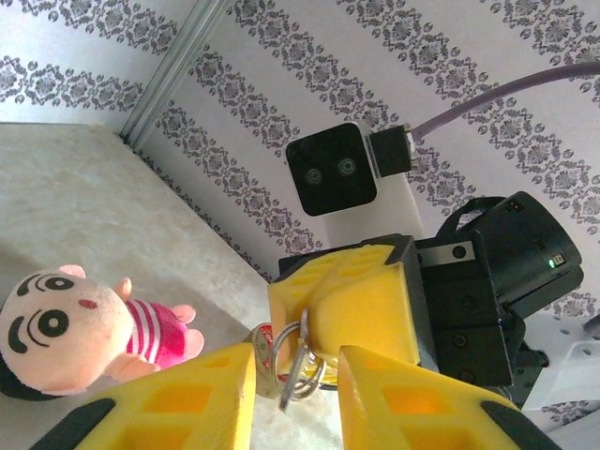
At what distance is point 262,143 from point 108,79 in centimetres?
29.1

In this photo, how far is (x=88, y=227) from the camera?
0.501 meters

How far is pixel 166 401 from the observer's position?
7.2cm

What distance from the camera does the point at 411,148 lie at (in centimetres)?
18.2

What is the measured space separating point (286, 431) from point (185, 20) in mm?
702

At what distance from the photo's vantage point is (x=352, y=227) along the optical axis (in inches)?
7.59

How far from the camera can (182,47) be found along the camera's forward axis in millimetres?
694

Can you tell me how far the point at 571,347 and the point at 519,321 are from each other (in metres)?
0.063

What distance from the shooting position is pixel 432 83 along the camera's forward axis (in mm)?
605

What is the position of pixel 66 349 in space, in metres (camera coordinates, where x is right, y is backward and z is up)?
(-0.177, -0.284, -0.094)

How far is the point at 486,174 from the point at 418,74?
20.2 centimetres

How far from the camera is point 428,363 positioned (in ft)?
0.430

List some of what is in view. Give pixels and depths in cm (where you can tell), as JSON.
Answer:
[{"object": "key ring", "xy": [306, 342]}, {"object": "doll", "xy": [75, 328], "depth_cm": 29.3}]

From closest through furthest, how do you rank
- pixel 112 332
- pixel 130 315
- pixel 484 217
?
1. pixel 484 217
2. pixel 112 332
3. pixel 130 315

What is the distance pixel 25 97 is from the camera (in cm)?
53.6

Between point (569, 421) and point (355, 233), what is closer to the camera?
point (355, 233)

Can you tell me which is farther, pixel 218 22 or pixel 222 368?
pixel 218 22

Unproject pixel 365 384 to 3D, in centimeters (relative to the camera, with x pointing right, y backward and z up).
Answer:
(1.4, -7.0, -3.0)
